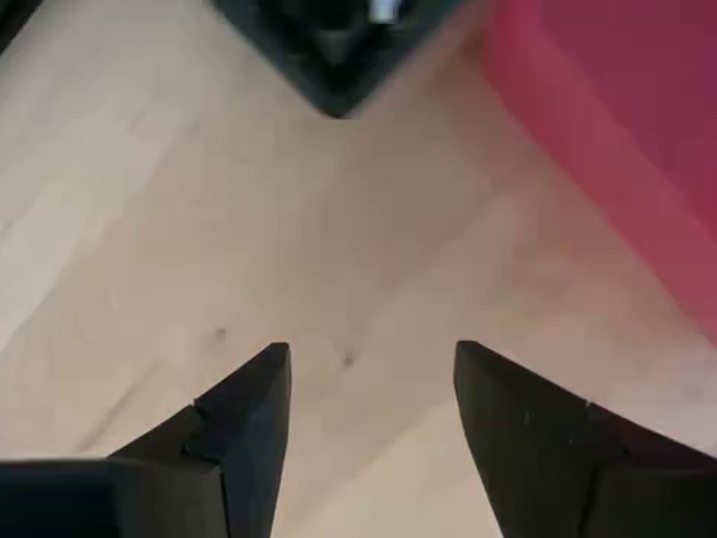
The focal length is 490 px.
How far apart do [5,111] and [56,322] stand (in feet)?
0.257

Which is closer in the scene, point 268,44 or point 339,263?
point 268,44

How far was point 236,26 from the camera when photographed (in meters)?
0.116

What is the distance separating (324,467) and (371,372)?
47mm

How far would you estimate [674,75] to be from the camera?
0.552 feet

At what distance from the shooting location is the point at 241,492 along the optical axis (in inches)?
2.60

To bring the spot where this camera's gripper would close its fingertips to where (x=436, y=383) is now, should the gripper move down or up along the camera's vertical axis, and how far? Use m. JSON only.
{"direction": "down", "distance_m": 0.025}

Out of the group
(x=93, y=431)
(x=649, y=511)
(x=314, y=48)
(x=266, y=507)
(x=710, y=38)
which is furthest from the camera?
(x=93, y=431)

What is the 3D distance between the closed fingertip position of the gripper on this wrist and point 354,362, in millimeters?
81

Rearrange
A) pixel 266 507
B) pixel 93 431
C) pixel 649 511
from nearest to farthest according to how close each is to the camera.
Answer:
pixel 649 511 < pixel 266 507 < pixel 93 431

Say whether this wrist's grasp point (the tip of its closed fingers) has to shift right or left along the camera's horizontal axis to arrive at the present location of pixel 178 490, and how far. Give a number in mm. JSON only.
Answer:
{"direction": "left", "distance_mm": 20}

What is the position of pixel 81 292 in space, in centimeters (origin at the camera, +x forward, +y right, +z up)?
(17.6, -10.6, -0.9)

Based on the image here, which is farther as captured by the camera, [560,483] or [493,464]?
[493,464]

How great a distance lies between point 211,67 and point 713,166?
17.7cm

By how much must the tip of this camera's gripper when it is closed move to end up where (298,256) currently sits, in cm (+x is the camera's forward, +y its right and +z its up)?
(6.8, -2.5, 2.5)

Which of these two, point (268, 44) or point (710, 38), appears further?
point (710, 38)

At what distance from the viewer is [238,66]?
160 mm

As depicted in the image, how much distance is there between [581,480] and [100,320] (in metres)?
0.173

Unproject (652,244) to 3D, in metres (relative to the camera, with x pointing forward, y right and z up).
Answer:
(0.183, 0.107, 0.009)

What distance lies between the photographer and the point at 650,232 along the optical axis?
18.2 centimetres

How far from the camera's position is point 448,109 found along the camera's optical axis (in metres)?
0.168

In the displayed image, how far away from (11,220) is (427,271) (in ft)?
0.508

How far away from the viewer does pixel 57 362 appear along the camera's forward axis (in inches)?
7.21

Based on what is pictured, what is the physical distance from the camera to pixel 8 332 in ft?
0.587

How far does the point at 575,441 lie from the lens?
0.064m

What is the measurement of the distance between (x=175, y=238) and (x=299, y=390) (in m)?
0.076

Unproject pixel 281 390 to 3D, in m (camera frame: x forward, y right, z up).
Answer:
(0.087, -0.014, -0.022)
